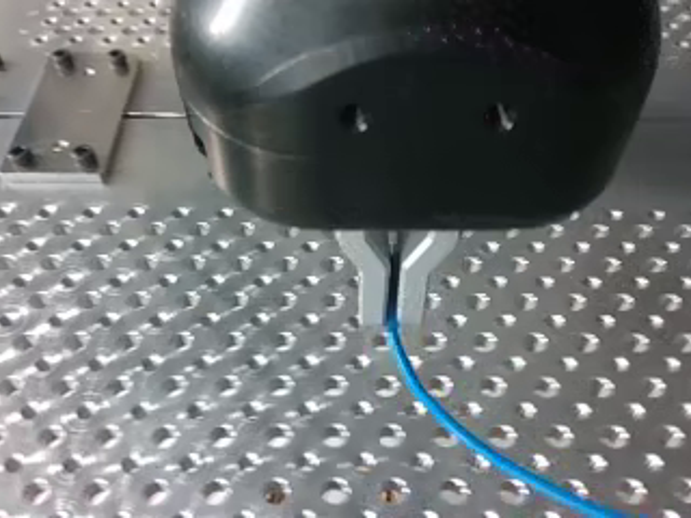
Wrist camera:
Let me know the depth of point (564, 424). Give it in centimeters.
23.9
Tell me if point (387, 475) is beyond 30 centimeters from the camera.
No.
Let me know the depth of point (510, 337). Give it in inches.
10.3
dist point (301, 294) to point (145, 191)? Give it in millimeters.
97
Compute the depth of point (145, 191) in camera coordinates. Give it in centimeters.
31.2
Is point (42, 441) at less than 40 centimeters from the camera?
Yes.
